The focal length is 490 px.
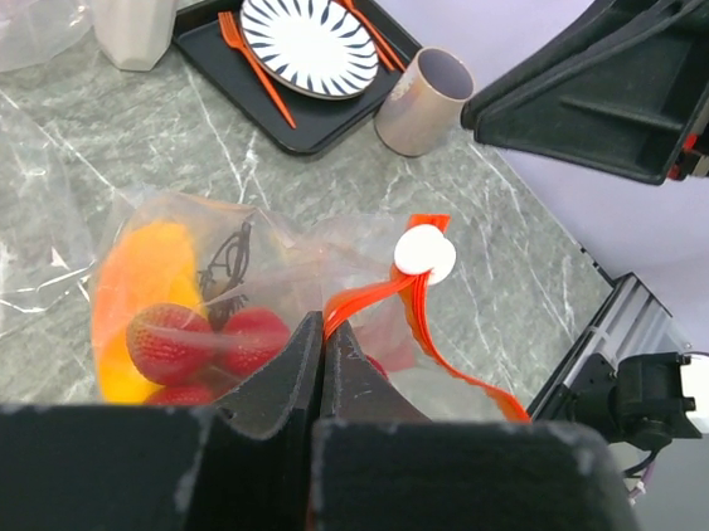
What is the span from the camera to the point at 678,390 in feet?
1.572

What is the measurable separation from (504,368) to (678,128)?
44.4cm

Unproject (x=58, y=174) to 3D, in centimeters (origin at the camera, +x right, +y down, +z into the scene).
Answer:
(-28.5, -8.8, 46.8)

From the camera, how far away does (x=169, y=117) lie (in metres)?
0.547

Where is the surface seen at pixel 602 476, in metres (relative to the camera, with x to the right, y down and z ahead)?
(0.016, 0.014, 0.031)

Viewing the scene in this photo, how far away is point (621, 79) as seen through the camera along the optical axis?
0.639 ft

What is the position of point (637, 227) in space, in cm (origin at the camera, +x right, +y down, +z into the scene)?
(42.9, -5.8, 74.5)

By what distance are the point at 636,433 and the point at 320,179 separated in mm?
442

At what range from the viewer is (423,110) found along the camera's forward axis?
23.91 inches

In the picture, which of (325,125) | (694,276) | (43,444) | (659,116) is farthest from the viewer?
(694,276)

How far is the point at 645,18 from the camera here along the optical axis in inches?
7.30

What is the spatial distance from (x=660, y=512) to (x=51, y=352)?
69.9cm

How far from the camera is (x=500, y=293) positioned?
0.646m

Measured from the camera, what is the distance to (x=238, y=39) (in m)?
0.632

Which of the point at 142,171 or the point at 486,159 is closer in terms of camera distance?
the point at 142,171

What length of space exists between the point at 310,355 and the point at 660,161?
0.580 ft

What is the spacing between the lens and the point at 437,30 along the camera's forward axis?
794 millimetres

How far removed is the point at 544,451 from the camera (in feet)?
0.106

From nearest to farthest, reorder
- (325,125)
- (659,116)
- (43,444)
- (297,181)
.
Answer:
(43,444), (659,116), (297,181), (325,125)

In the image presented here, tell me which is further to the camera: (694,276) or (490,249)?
(694,276)

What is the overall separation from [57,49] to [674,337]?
0.907m

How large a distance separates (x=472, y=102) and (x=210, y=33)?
52.0 cm

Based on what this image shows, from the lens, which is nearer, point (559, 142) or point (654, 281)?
point (559, 142)
